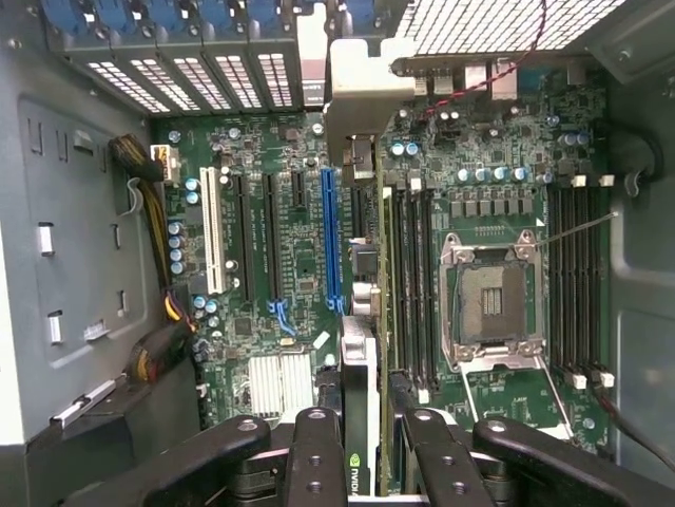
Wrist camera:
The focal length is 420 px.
[request] Could you estimate how far the motherboard at (294, 264) is from the camera, in m? Number only.
[reply] 0.299
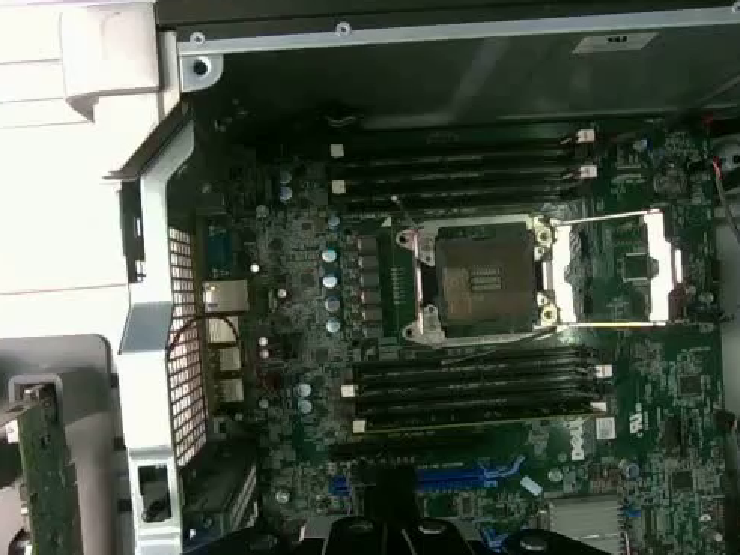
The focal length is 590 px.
[request] Could you estimate how far the gpu at (56, 506) is from the camera, in m? Number only.
[reply] 0.303
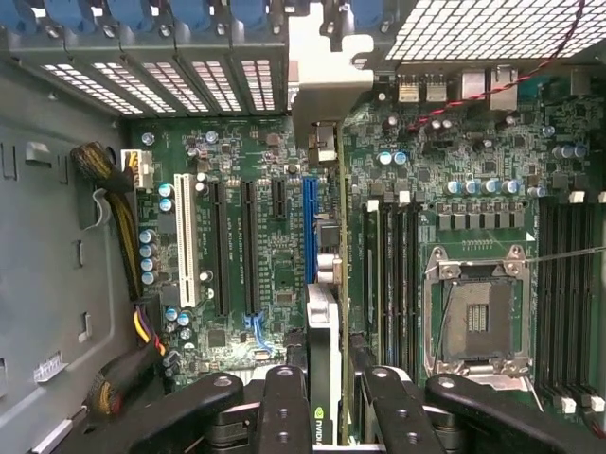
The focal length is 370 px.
[request] Could you estimate how far the gpu at (324, 360) is from the camera, in m? Number only.
[reply] 0.131
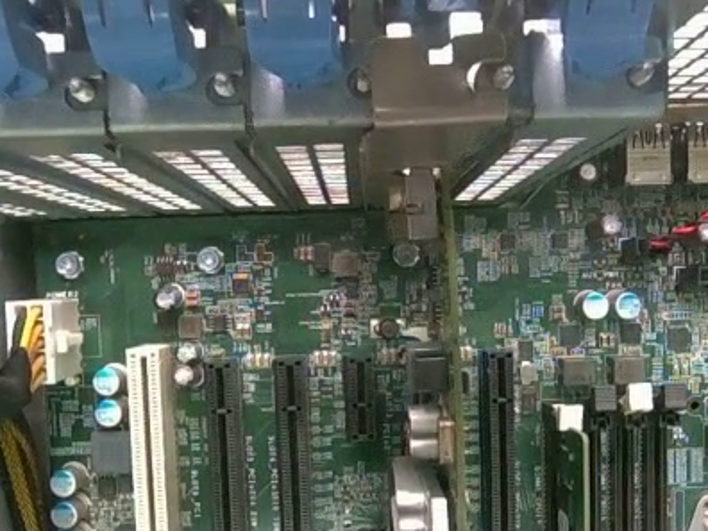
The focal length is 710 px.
[request] Could you estimate how far the blue latches at (288, 24) is from the camera, in m? Number only.
[reply] 0.093
